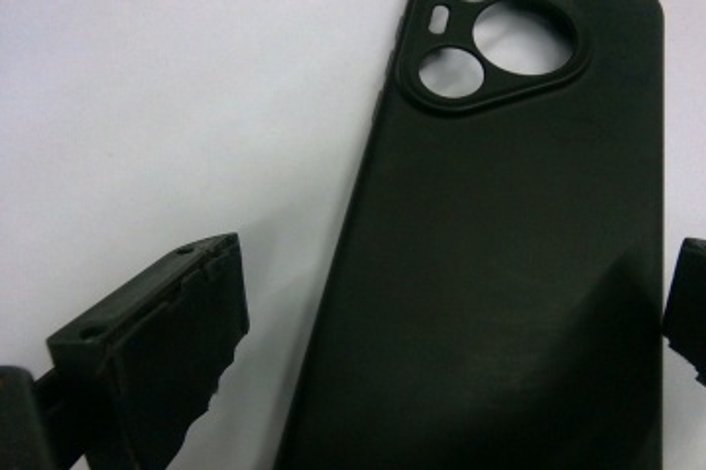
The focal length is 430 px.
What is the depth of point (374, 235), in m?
0.10
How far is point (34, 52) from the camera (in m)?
0.13
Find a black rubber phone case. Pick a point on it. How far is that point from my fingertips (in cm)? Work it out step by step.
Where the fingertips would meet: pixel (451, 264), depth ≈ 11.4 cm
Black rubber phone case: pixel (482, 366), depth ≈ 9.2 cm
Forward = object depth - fingertip depth = 9.2 - 11.4 = -2.2 cm
Right of the fingertips ≈ 0.5 cm
Down from the fingertips ≈ 2.1 cm
Total distance = √(forward² + right² + down²) = √((-2.2)² + 0.5² + 2.1²) = 3.1 cm
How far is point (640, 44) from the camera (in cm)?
12.2
